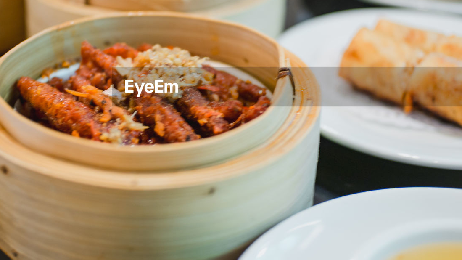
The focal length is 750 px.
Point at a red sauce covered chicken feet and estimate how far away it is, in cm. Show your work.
Location: (143, 110)
Edge pixels: (21, 95), (268, 102)
Size in the image = sqrt((268 - 21)^2 + (102 - 95)^2) = 247 px
Physical size ≈ 11.6 cm
Depth = focal length * physical size / size in the image = 750 * 11.6 / 247 = 35.2 cm
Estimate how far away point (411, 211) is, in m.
0.332
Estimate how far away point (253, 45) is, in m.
0.390
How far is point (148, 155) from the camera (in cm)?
30.0
